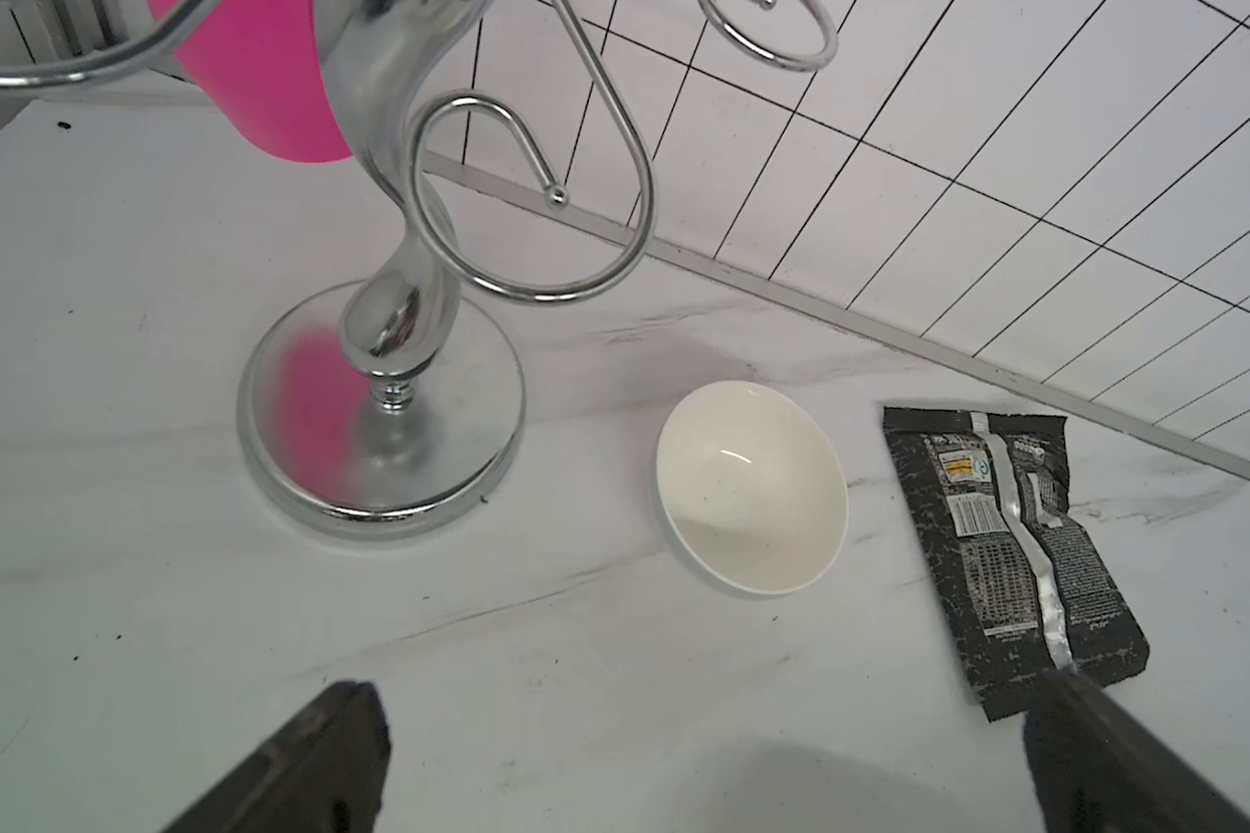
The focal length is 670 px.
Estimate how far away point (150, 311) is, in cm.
37.7
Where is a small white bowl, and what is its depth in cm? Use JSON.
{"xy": [750, 478], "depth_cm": 43.7}
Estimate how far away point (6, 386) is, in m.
0.334
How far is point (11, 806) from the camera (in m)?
0.263
